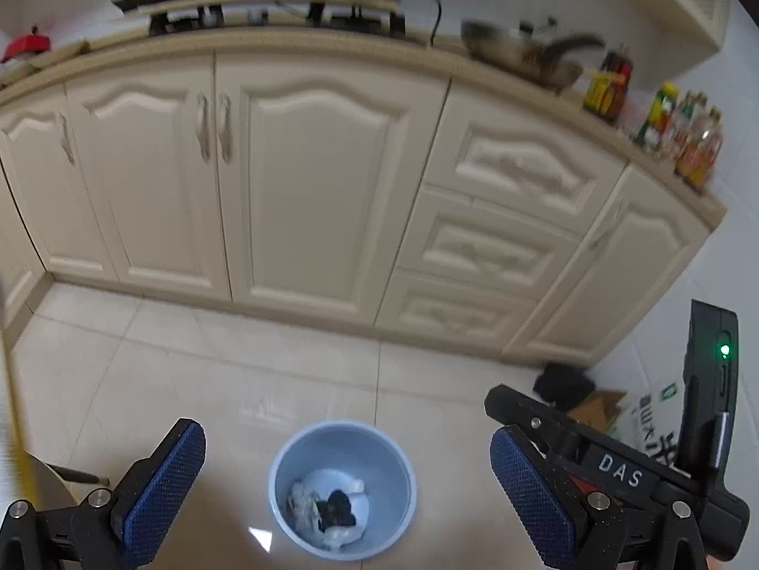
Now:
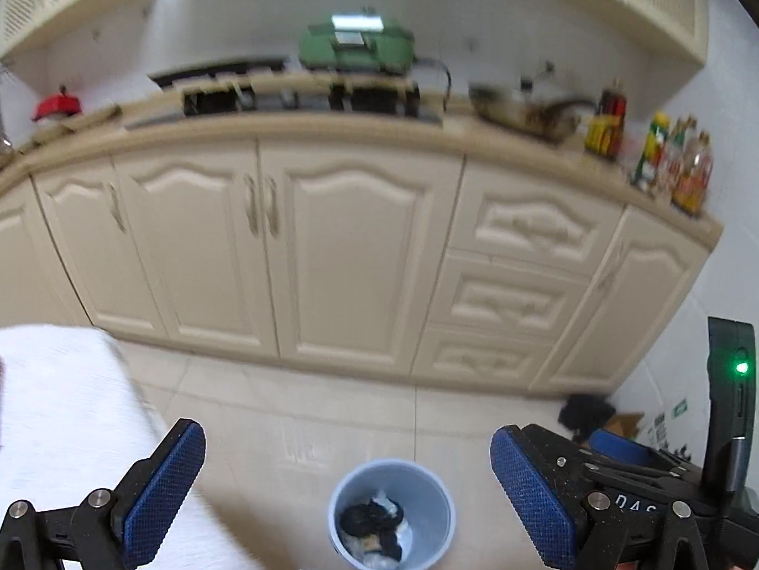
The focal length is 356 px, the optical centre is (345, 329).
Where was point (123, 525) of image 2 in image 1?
on the gripper
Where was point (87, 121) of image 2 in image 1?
[54, 58]
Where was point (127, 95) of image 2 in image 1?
[98, 31]
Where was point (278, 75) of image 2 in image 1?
out of view
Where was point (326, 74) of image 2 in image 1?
out of view
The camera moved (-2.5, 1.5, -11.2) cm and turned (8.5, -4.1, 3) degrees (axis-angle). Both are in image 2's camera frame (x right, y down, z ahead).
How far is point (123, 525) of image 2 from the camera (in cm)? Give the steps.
Match in image 1: it moves with the camera, so can't triangulate
Depth ~ 6.0 cm
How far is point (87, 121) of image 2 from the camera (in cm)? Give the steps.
Match in image 1: (54, 58)
Lens distortion: too large to triangulate
Depth ~ 87.9 cm
